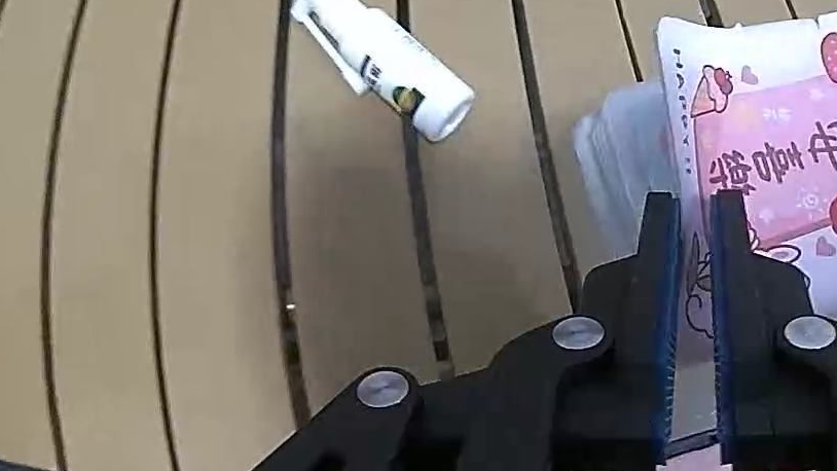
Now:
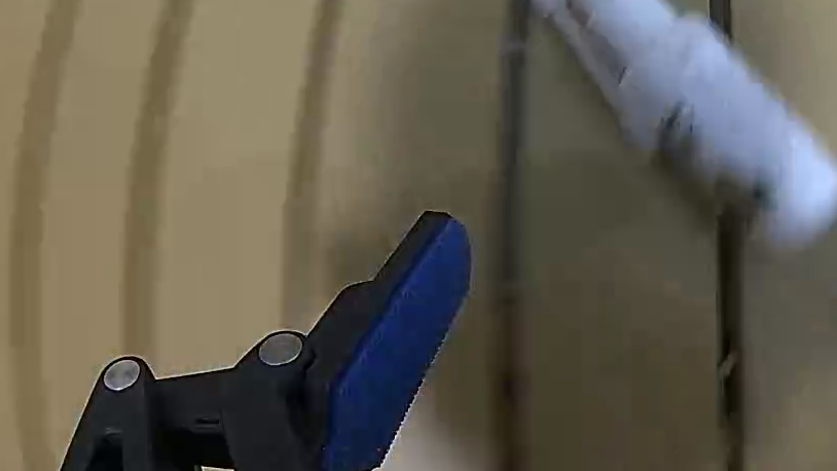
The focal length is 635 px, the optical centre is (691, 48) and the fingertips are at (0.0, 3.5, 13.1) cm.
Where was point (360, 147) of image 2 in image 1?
[191, 110]
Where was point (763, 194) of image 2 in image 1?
[419, 96]
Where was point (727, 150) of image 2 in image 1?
[397, 76]
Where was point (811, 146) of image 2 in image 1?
[448, 73]
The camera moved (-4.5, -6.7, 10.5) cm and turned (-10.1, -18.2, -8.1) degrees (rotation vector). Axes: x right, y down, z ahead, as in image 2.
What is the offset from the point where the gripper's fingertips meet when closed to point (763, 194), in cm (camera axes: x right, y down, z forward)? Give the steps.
Match in image 1: (419, 96)
Lens distortion: noticeable, but triangulation still works here
Corrected for the turn = (419, 96) rotated by (10.1, 18.2, 8.1) degrees = (638, -39)
Shift in y = -39 - 194 = -233 px
Pixels from centre = -39 - 48 = -87 px
Depth = (focal length · move down - pixels from centre · move ahead) / shift = (635 · (-6.7) - (-87) · 10.5) / (-233) = (-4254.5 - (-913.5)) / (-233) = -3341 / (-233) = 14.3 cm
Right of the camera = (x - centre x) · depth / focal length = (763 - 691) · 14.3 / 635 = 1.6 cm
Down from the camera = (y - centre y) · depth / focal length = (194 - 48) · 14.3 / 635 = 3.3 cm
Offset = (right, down, depth) - fingertips = (1.6, 3.3, 14.3) - (0.0, 3.5, 13.1) = (1.6, -0.2, 1.2) cm
Is that point where the fingertips would close? maybe
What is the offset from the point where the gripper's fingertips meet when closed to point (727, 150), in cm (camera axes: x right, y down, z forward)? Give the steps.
Match in image 1: (397, 76)
Lens distortion: noticeable, but triangulation still works here
Corrected for the turn = (397, 76) rotated by (10.1, 18.2, 8.1) degrees = (622, -60)
Shift in y = -60 - 150 = -210 px
Pixels from centre = -60 - 48 = -108 px
Depth = (focal length · move down - pixels from centre · move ahead) / shift = (635 · (-6.7) - (-108) · 10.5) / (-210) = (-4254.5 - (-1134)) / (-210) = -3120.5 / (-210) = 14.9 cm
Right of the camera = (x - centre x) · depth / focal length = (727 - 691) · 14.9 / 635 = 0.8 cm
Down from the camera = (y - centre y) · depth / focal length = (150 - 48) · 14.9 / 635 = 2.4 cm
Offset = (right, down, depth) - fingertips = (0.8, 2.4, 14.9) - (0.0, 3.5, 13.1) = (0.8, -1.1, 1.8) cm
Is that point where the fingertips would close? no
